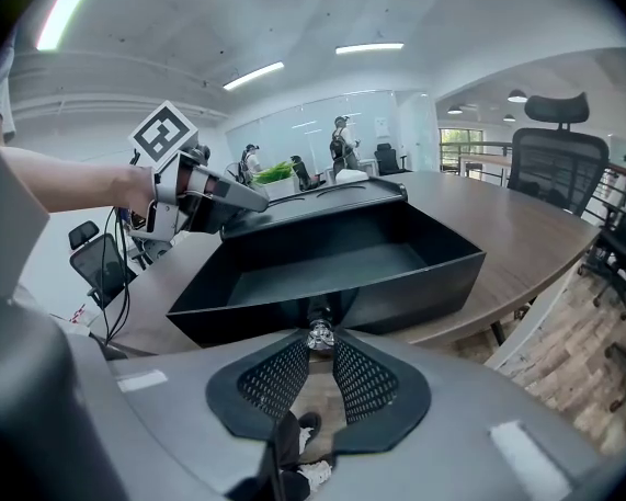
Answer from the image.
depth of the drawer at (332, 265)
Tell me briefly.
Around 20.5 cm.
What distance separates the small silver knob at (320, 331) from the camera? Tell me briefly.
I'd estimate 10.2 cm.
For the spot at pixel (281, 361) and the spot at pixel (317, 112), which is farther from the camera? Tell me briefly.
The spot at pixel (317, 112), I'd say.
hey which is further back, the spot at pixel (300, 317) or the spot at pixel (406, 141)
Tell me briefly.
The farther one is the spot at pixel (406, 141).
Say whether the spot at pixel (282, 139) is located less than 200 cm from the camera that shot this.
no
How far into the scene is the spot at pixel (366, 303), counting from the camera? Tell me briefly.
I'd estimate 9.7 cm.
Let me know the depth of the spot at pixel (322, 195). Tell me briefly.
I'd say 26.7 cm.
